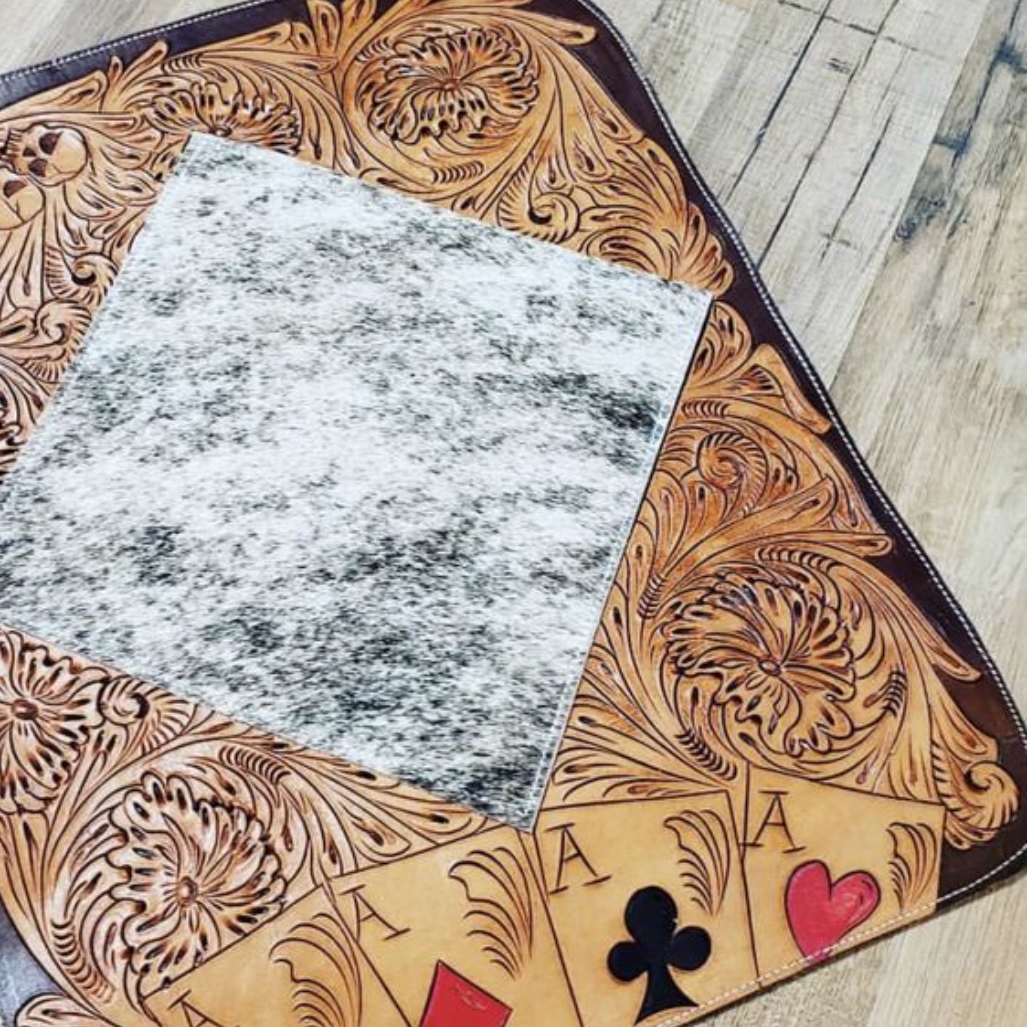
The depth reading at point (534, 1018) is 4.7 feet.
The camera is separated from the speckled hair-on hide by 5.2 feet.
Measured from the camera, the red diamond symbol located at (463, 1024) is 4.7 feet away.
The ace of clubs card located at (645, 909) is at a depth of 4.8 feet.
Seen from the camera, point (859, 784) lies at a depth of 4.9 feet.
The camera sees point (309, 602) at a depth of 5.0 feet.
